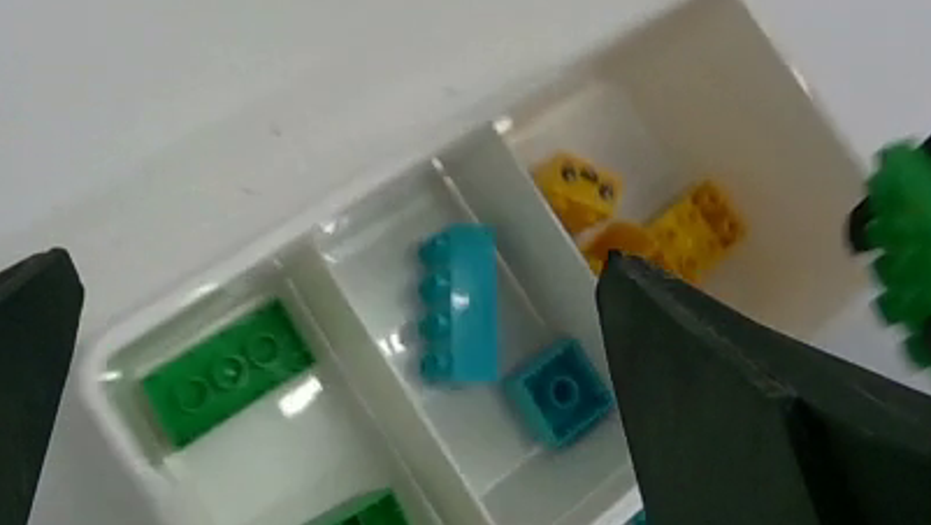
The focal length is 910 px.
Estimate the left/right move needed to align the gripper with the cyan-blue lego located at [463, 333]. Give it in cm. right: 4.2 centimetres
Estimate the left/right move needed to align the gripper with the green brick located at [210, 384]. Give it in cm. left: 5.6 centimetres
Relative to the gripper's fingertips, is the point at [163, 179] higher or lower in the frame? higher
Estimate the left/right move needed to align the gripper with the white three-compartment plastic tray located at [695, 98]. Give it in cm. right: 15.6 centimetres
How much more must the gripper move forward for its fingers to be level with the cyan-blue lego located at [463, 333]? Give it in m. 0.099 metres
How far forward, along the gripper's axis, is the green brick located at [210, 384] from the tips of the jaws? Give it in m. 0.078 metres
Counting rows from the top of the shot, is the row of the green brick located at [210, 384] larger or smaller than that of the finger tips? larger
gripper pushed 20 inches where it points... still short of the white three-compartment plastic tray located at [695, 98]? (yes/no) no
